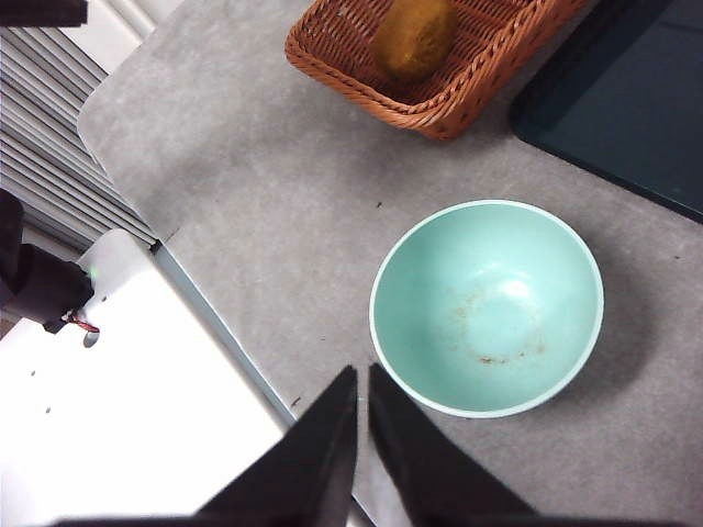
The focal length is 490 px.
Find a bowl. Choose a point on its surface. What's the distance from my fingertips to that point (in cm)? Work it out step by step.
Where the fingertips would meet: pixel (364, 380), depth: about 12.3 cm
Bowl: pixel (486, 309), depth: about 30.9 cm
Forward = object depth - fingertip depth = 30.9 - 12.3 = 18.6 cm
Right of the fingertips: about 7.8 cm
Down from the fingertips: about 0.0 cm
Distance = sqrt(forward^2 + right^2 + down^2) = sqrt(18.6^2 + 7.8^2 + 0.0^2) = 20.2 cm
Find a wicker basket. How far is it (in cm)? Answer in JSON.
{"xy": [461, 82], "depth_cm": 31.7}
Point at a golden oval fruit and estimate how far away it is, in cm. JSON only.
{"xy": [414, 36], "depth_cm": 36.8}
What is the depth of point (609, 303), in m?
0.282
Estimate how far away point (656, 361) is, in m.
0.259
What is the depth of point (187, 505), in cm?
33.2
